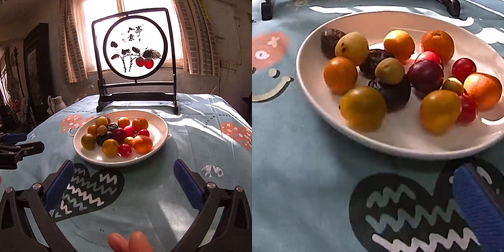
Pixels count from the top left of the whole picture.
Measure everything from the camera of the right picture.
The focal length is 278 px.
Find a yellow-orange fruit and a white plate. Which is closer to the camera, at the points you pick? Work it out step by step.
Yellow-orange fruit: at (352, 47), depth ~ 29.6 cm
White plate: at (431, 153), depth ~ 20.2 cm
Comparison: 20.2 < 29.6
Closer: white plate
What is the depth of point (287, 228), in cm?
18.8
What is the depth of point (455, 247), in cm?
17.7
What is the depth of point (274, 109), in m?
0.281
